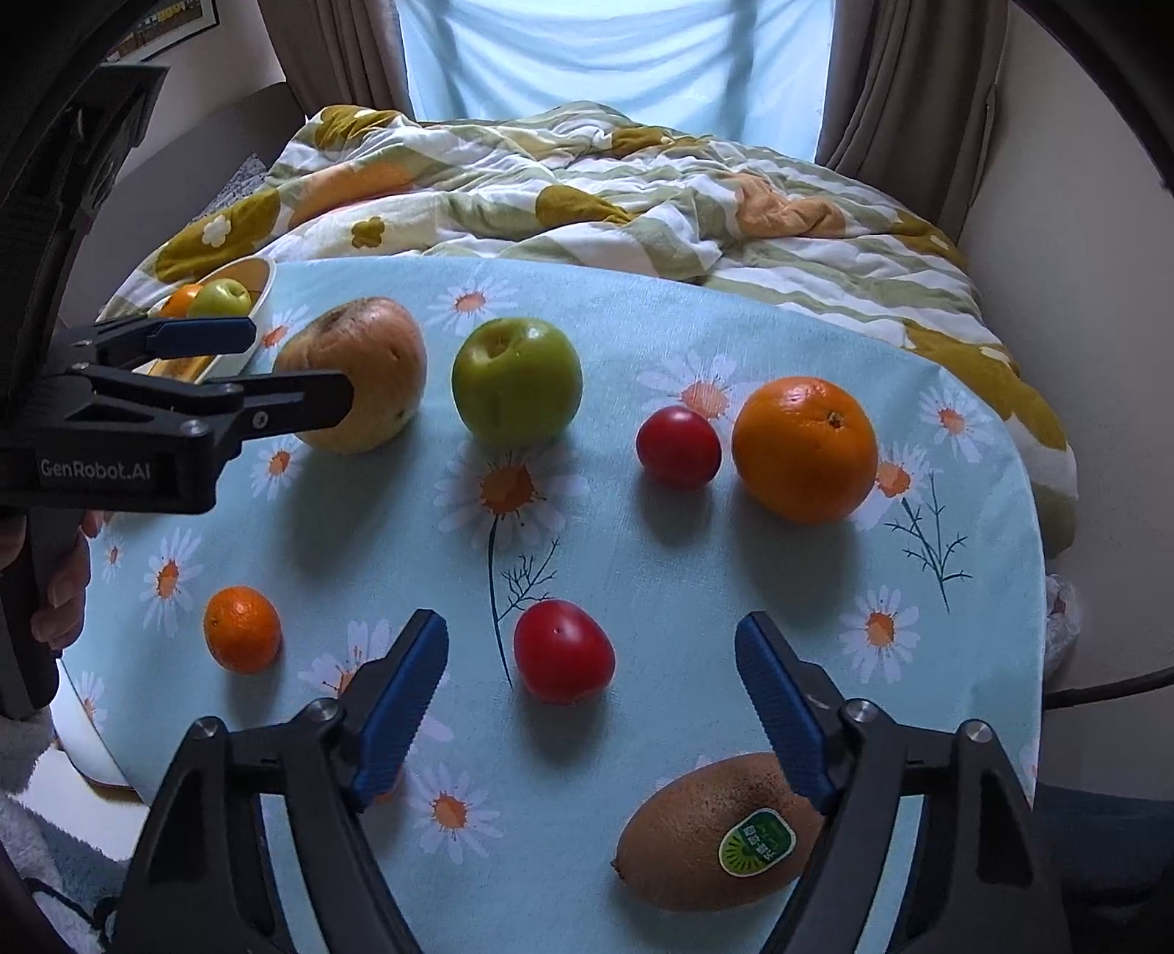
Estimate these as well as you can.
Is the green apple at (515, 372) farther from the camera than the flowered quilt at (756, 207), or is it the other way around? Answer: the flowered quilt
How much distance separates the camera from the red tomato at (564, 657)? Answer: 12.8 centimeters
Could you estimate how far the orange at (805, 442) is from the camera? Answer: 13.9 centimeters
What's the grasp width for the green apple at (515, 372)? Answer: 5.0 centimeters
